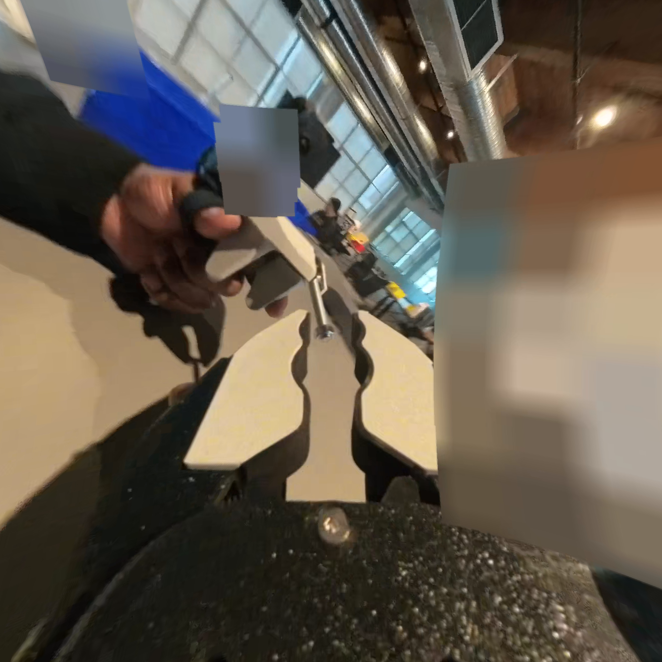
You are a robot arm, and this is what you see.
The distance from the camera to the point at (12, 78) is 0.170 meters.
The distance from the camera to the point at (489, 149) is 2.920 meters.
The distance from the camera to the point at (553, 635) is 0.038 meters.
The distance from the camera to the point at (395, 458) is 0.065 meters.
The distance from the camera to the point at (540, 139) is 3.170 meters.
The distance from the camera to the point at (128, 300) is 0.216 meters.
